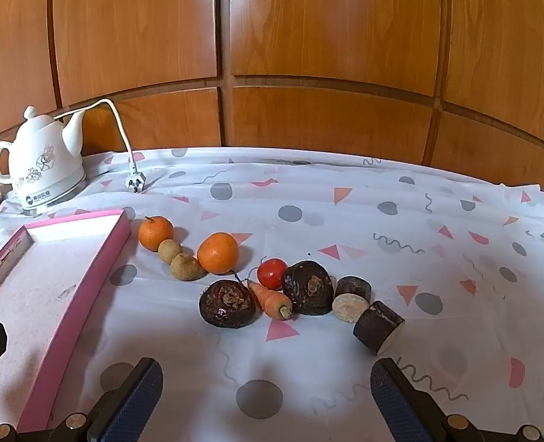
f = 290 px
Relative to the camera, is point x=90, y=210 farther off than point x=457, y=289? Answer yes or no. Yes
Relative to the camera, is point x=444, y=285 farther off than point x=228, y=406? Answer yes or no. Yes
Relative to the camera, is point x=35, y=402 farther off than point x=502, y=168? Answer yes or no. No
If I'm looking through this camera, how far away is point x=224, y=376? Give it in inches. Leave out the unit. 7.1
